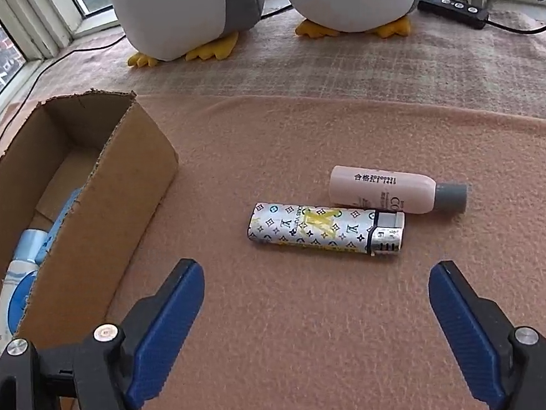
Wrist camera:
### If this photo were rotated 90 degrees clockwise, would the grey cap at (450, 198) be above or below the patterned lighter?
Below

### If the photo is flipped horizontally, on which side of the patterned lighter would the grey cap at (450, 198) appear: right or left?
Left

